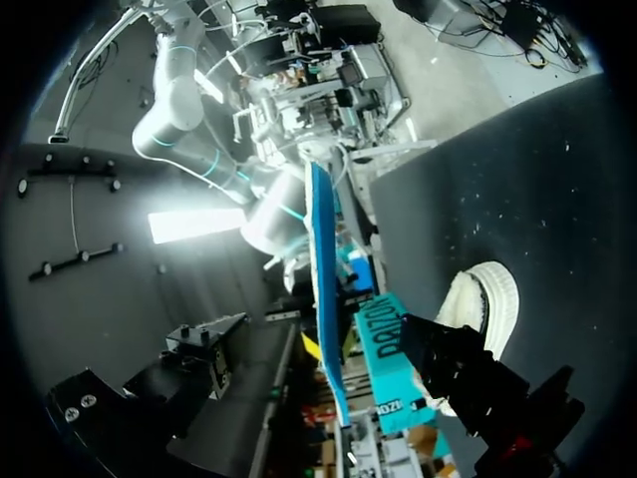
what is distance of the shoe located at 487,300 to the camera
0.5 feet
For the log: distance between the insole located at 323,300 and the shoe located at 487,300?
0.5 feet
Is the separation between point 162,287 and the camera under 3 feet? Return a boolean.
false
